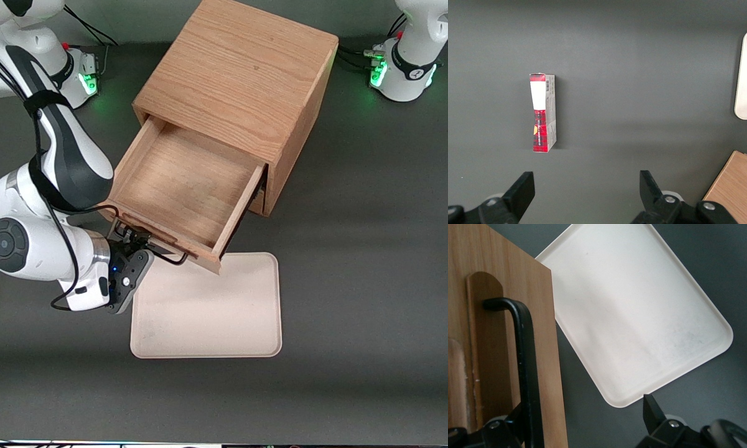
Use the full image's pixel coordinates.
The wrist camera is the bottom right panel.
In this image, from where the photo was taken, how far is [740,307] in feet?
1.018

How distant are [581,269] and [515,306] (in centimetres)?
29.8

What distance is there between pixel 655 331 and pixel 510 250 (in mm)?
276

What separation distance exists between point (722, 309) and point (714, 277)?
6.1 centimetres

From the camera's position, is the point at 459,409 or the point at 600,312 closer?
the point at 459,409

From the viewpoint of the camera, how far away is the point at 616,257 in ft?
1.213

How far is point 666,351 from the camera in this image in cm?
34.8

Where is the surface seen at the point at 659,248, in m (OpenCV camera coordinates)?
(0.115, -0.170, 0.346)

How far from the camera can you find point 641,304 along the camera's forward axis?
0.359 meters

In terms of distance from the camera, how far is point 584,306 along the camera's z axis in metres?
0.393

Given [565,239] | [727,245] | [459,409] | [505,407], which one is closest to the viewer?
[459,409]

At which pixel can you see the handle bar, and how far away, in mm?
(524,354), 115 mm

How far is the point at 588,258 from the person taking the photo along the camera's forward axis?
387 mm

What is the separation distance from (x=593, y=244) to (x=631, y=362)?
262mm

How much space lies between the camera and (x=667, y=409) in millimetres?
351

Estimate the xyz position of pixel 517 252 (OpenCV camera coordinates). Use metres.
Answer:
(-0.084, -0.086, 0.183)

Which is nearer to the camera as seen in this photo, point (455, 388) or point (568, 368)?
point (455, 388)

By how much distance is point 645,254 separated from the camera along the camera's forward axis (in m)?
0.353
